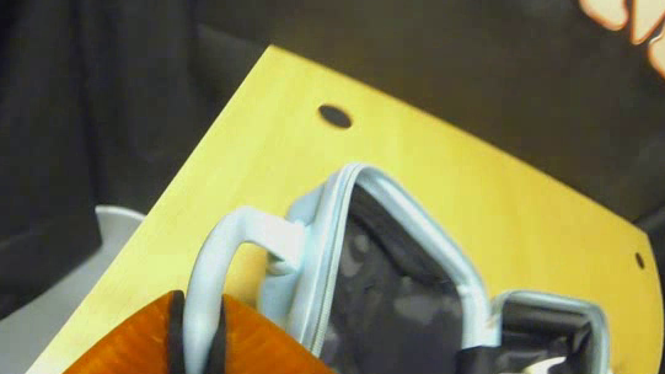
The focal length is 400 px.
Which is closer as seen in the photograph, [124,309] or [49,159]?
[124,309]

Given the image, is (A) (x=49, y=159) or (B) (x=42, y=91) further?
(A) (x=49, y=159)

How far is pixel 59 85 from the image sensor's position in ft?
1.753

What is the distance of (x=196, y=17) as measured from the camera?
1.998 ft

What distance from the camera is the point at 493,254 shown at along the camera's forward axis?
495 mm

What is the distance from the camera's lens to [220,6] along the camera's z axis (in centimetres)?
58.4

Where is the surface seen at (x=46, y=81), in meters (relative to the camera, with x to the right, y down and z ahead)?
(-0.467, -0.193, 0.501)

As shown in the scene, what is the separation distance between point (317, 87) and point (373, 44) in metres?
0.132

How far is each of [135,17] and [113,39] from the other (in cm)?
6.9

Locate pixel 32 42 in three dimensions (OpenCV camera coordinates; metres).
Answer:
(-0.449, -0.249, 0.434)

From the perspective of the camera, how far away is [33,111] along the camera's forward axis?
1.664 feet

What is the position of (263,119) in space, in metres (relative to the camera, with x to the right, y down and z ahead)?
(-0.086, -0.096, 0.484)

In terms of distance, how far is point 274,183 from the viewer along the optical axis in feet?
1.360

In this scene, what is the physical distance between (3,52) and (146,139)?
405 millimetres

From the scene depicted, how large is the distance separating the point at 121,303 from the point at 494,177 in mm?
586

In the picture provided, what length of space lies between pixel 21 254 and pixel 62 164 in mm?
253

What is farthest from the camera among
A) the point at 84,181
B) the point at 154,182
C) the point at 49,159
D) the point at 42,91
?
the point at 154,182

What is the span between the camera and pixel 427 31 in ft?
1.915

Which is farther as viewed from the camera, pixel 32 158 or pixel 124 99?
pixel 124 99

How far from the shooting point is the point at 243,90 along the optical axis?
0.510 m

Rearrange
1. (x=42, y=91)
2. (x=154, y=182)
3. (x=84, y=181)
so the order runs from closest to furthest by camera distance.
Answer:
1. (x=42, y=91)
2. (x=84, y=181)
3. (x=154, y=182)

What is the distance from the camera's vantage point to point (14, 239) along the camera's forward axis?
591mm

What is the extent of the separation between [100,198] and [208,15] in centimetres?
61.9
